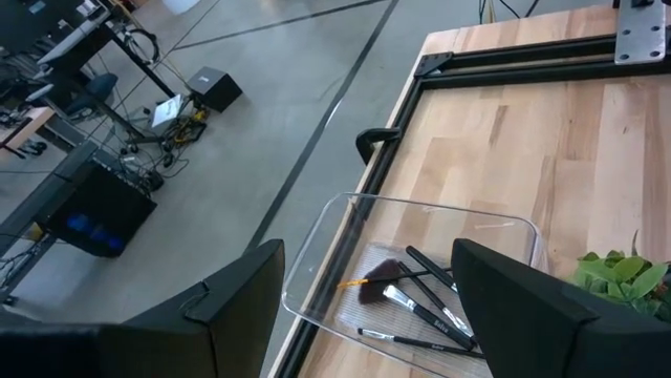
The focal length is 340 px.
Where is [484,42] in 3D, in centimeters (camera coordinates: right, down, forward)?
(27.5, -28.1, 63.3)

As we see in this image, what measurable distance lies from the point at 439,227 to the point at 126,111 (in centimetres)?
410.3

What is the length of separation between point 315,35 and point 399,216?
295.3 centimetres

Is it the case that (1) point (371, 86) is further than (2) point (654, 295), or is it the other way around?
(1) point (371, 86)

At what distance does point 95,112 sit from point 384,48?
272.8 centimetres

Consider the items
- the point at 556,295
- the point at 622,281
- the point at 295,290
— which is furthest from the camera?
the point at 295,290

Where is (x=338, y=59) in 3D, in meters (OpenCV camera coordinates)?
(-0.003, -1.026, 2.621)

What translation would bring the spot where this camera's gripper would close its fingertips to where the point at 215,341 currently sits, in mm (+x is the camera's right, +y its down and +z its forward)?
(-32, 8, -49)

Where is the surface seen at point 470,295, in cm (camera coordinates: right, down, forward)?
(3.7, 2.9, 9.4)

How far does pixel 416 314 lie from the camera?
0.392 metres

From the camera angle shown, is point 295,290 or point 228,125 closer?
point 295,290

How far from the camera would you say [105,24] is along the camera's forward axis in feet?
8.560

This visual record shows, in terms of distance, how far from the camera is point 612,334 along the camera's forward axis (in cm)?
5.2

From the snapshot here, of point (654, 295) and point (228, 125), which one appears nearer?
point (654, 295)

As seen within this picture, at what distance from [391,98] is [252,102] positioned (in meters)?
1.293

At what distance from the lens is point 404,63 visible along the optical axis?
2205 millimetres

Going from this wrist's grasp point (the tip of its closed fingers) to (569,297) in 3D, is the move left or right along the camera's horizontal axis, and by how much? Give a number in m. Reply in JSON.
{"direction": "right", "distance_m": 0.036}

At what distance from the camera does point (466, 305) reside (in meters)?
0.097

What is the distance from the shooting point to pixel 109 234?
7.418 feet

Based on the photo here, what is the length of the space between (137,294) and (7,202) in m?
2.365

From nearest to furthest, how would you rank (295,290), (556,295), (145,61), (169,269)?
(556,295) → (295,290) → (169,269) → (145,61)

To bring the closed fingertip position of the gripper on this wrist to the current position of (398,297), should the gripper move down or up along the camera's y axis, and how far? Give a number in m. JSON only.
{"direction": "down", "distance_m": 0.108}

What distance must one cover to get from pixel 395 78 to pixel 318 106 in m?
0.560

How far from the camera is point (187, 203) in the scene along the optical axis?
236.9 centimetres

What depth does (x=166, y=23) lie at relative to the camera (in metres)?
5.384

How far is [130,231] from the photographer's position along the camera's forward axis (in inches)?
93.62

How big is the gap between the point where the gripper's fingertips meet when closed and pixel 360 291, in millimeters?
346
